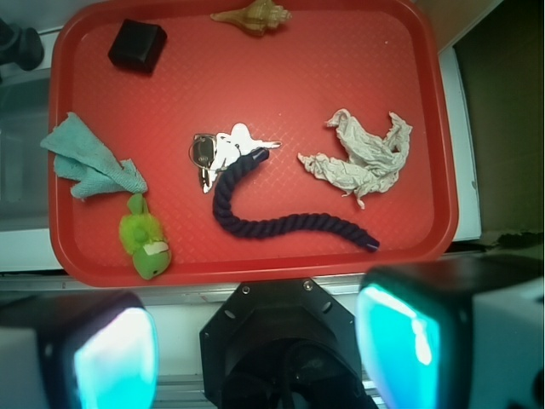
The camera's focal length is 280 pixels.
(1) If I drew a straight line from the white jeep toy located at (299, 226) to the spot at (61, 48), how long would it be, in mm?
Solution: Not visible
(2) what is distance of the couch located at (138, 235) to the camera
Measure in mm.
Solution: No couch in this image
(3) Find a red tray. Give the pixel, then the depth in mm.
Solution: (255, 84), 281 mm
(4) Report the point-to-point distance between the spot at (344, 148) and the spot at (438, 124). Measure in mm.
Solution: 98
(5) Let me check the distance from the spot at (68, 60) to the blue cloth located at (90, 163). Measure in mm.
Solution: 122
(6) Please estimate how far the spot at (205, 79) lies from the spot at (161, 142). Measure in mm.
Solution: 78
(7) Locate a green plush toy and estimate the distance from the camera (mm).
Solution: (144, 239), 251 mm
